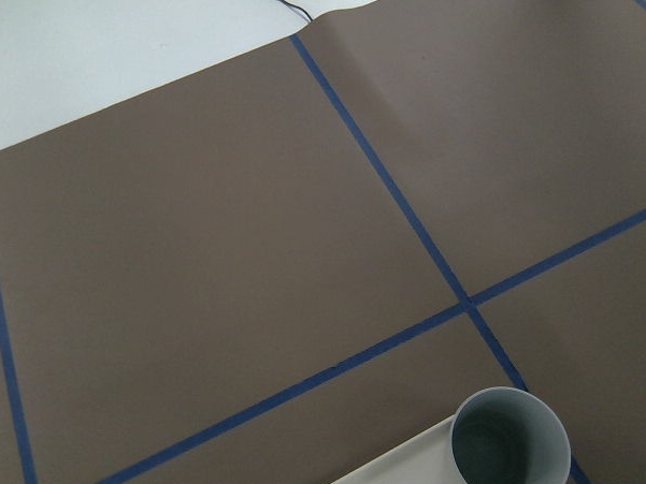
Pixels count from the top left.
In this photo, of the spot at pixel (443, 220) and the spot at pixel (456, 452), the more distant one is the spot at pixel (443, 220).
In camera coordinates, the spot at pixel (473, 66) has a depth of 0.58 m.
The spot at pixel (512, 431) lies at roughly 0.39 m from the camera.
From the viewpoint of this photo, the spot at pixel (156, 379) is 0.44 m away.
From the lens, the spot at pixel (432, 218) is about 0.49 m away.
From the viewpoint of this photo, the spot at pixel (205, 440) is 0.42 m away.
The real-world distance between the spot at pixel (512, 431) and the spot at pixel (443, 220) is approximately 0.20 m.
